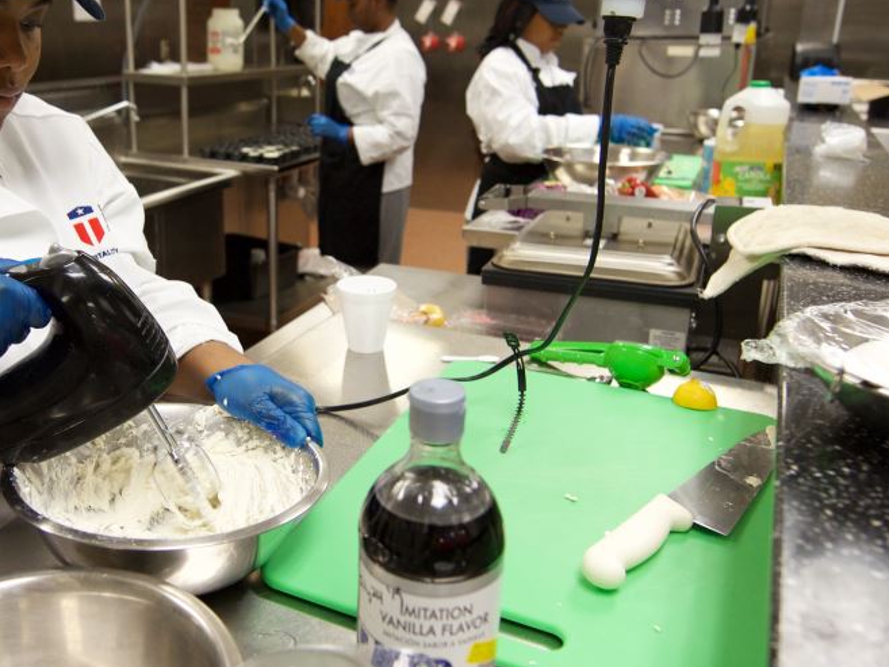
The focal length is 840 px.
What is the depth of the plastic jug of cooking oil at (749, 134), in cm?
206.1
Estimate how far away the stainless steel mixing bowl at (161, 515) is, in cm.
74.2
